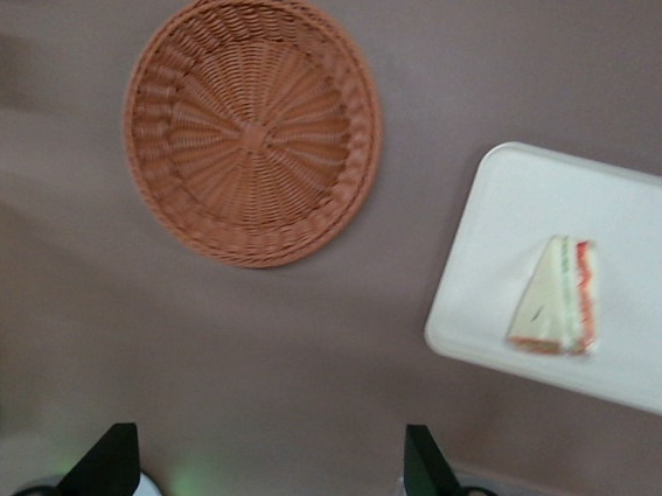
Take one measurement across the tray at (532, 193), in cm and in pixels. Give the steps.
Physical size ≈ 27.1 cm
Edge pixels: (549, 383), (608, 166)
Size in the image = √((608 - 549)² + (383 - 166)²) = 225 px
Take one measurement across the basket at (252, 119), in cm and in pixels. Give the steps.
Physical size ≈ 28.9 cm
Edge pixels: (124, 134), (380, 134)
Size in the image = 380 - 124 = 256 px
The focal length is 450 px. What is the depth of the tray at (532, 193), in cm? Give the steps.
Distance from the camera = focal length × physical size / size in the image = 450 × 27.1 / 225 = 54.2 cm
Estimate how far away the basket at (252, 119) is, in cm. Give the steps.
Distance from the camera = focal length × physical size / size in the image = 450 × 28.9 / 256 = 50.8 cm
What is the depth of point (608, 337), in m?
0.56
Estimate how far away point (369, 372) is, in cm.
60.7
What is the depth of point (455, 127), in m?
0.52
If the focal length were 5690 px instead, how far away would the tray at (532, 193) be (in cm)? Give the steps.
Distance from the camera = focal length × physical size / size in the image = 5690 × 27.1 / 225 = 685.3 cm
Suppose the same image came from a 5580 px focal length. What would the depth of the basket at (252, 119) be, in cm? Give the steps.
Distance from the camera = focal length × physical size / size in the image = 5580 × 28.9 / 256 = 629.9 cm
